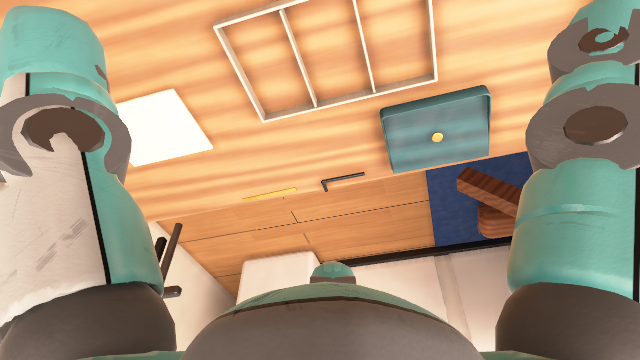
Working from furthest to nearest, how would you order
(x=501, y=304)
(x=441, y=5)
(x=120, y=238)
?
(x=501, y=304) > (x=441, y=5) > (x=120, y=238)

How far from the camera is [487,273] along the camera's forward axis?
7.396ft

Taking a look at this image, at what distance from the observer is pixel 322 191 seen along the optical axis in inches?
81.22

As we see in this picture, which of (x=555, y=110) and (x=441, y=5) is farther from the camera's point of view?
(x=441, y=5)

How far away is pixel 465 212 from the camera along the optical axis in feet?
7.10

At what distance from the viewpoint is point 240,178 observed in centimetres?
78.1

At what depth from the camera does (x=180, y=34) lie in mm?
552

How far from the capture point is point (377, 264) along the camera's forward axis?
2510 millimetres

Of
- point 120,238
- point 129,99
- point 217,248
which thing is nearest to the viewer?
point 120,238

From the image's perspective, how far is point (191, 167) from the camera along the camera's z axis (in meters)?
0.76

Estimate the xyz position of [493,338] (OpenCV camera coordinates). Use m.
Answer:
(0.944, 0.862, 2.013)

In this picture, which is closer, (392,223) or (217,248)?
(392,223)

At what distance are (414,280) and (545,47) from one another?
2003mm

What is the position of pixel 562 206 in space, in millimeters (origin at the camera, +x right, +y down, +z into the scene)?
(41, 4, 62)

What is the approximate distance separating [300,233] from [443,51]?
1902 millimetres

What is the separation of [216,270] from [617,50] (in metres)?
2.86

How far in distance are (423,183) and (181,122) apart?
1.57m

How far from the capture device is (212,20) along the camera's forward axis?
0.54 metres

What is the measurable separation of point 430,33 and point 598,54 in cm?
49.7

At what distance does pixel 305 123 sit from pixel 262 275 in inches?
76.84

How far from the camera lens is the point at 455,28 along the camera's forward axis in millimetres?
541

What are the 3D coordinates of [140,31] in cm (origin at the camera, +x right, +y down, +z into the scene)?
(-26.6, -22.0, 54.9)

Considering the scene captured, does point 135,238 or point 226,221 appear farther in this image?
point 226,221
